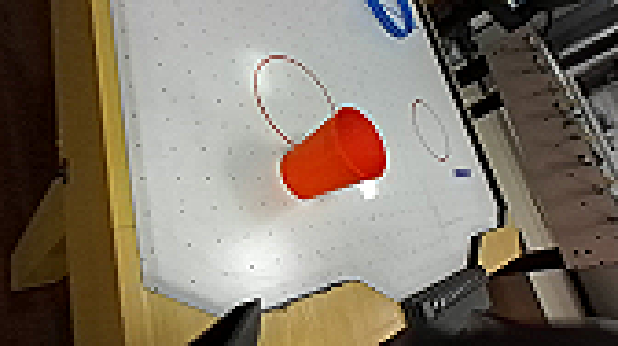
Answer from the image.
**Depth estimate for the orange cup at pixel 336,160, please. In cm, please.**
27.9 centimetres.

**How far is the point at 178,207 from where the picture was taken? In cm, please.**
24.9 centimetres.

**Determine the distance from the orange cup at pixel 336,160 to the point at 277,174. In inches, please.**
2.9 inches.

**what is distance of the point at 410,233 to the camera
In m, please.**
0.448 metres.

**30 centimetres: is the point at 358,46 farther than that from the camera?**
Yes.

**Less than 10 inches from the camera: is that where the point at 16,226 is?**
No.

